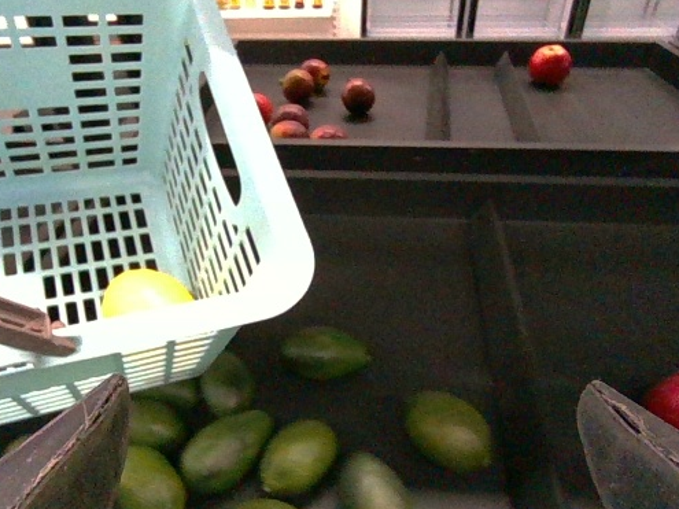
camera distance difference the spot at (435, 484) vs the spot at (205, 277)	0.07 m
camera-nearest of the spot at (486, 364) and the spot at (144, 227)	The spot at (144, 227)
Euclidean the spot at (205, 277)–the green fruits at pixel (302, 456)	0.17 m
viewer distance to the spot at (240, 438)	0.46 m
